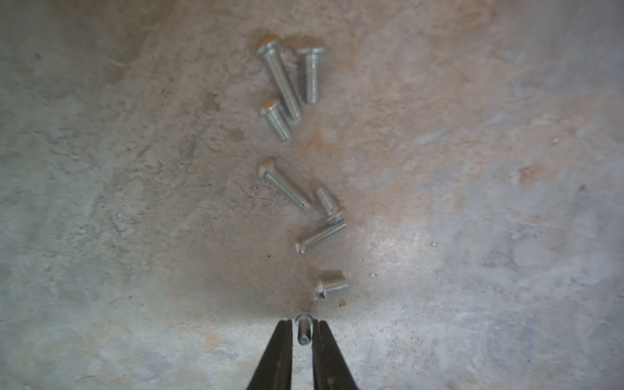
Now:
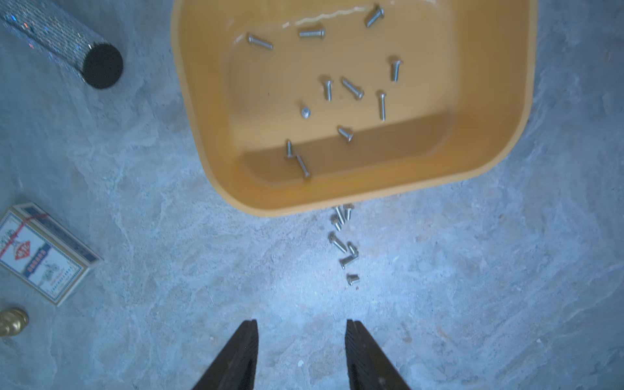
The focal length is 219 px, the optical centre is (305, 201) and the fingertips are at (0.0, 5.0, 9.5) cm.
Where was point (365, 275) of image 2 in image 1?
[363, 272]
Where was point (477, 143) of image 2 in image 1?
out of view
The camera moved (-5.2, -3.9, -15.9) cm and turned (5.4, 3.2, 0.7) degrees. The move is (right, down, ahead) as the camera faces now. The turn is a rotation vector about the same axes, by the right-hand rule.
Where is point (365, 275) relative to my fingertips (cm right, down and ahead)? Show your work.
In image 1: (363, 272)
Lens distortion: small, but non-square pixels can throw off triangulation
Estimated depth ≈ 24.7 cm
Right of the camera ≈ 6.7 cm
Down from the camera ≈ 7.8 cm
From the fingertips = (right, down, depth) − fingertips = (6.7, 7.8, 24.7) − (0.0, 5.0, 9.5) = (6.7, 2.8, 15.2) cm
Between the fingers? no
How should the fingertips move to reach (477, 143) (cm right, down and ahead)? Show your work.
In image 1: out of view, so can't triangulate
Estimated depth ≈ 18.3 cm
Right of the camera ≈ 14.5 cm
Down from the camera ≈ -4.6 cm
From the fingertips = (right, down, depth) − fingertips = (14.5, -4.6, 18.3) − (0.0, 5.0, 9.5) = (14.5, -9.6, 8.8) cm
Between the fingers? no
